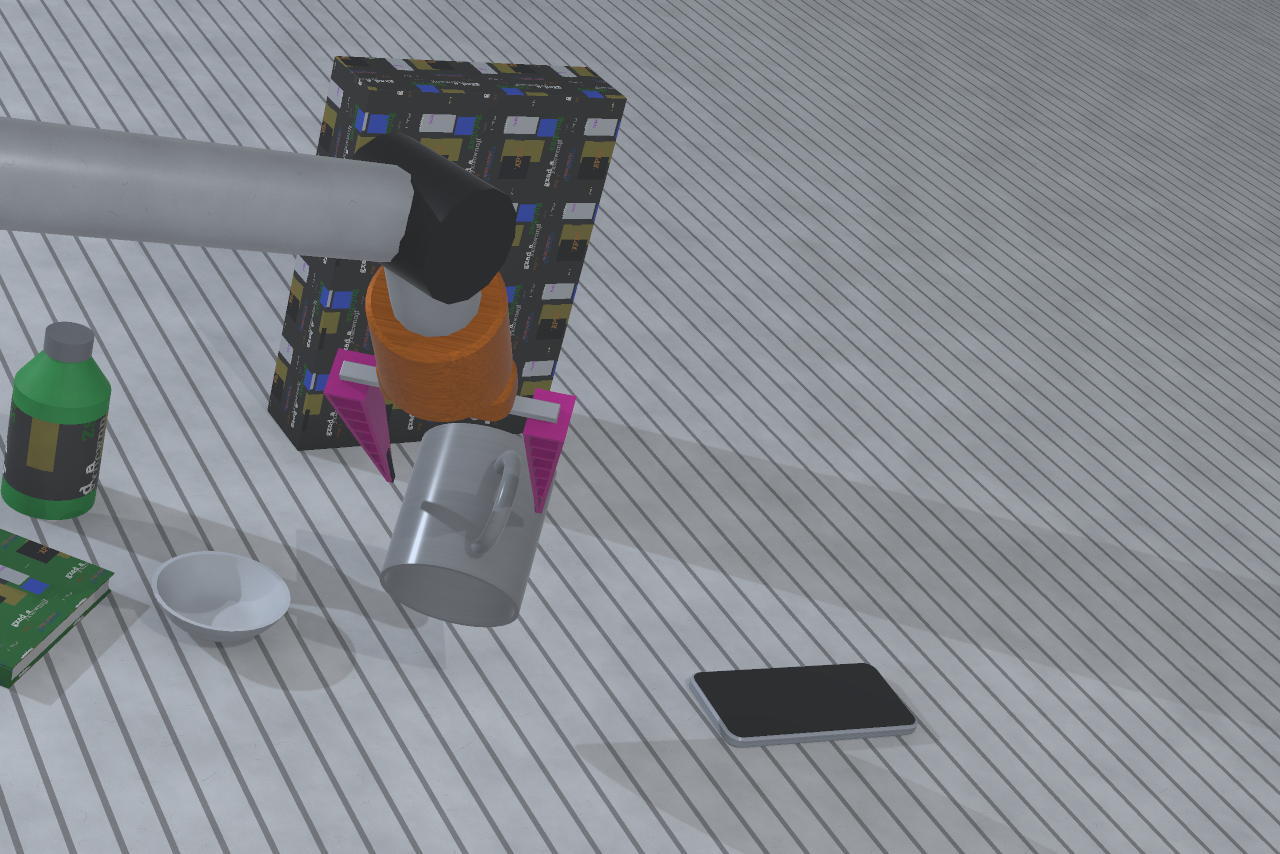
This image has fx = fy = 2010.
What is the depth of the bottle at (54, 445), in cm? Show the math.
Actual span ≈ 13.1 cm
Edges: (45, 519), (70, 322)
Apparent span = √((70 − 45)² + (519 − 322)²) = 199 px
Distance from the camera = focal length × actual span ÷ apparent span = 2010 × 13.1 ÷ 199 = 132.3 cm
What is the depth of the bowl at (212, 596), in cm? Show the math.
Actual span ≈ 8.1 cm
Edges: (155, 596), (289, 596)
Apparent span = 289 − 155 = 134 px
Distance from the camera = focal length × actual span ÷ apparent span = 2010 × 8.1 ÷ 134 = 121.5 cm
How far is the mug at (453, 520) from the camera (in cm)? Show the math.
Actual span ≈ 8.3 cm
Edges: (401, 506), (537, 543)
Apparent span = √((537 − 401)² + (543 − 506)²) = 141 px
Distance from the camera = focal length × actual span ÷ apparent span = 2010 × 8.3 ÷ 141 = 118.3 cm
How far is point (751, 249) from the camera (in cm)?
201.1
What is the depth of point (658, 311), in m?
1.82
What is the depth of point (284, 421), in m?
1.47
